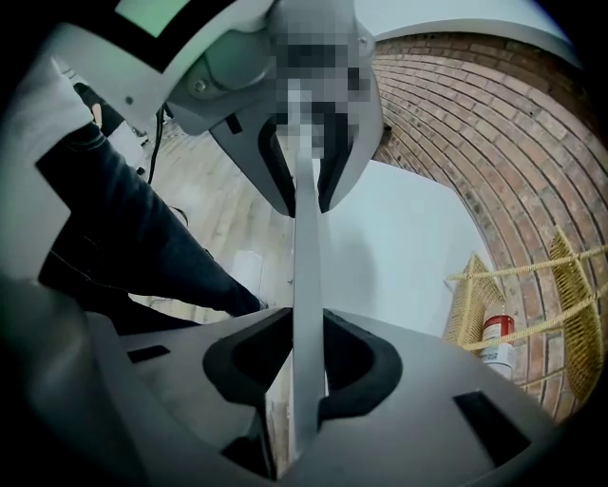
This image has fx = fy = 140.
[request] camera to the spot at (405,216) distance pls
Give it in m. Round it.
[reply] 0.27 m.
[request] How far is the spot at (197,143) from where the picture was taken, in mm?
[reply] 1605 mm.
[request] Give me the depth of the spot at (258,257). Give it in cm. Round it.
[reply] 96 cm.
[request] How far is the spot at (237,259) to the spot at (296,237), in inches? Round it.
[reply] 37 in.
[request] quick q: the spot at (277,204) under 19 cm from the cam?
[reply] Yes.
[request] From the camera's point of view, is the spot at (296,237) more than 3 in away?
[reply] Yes.
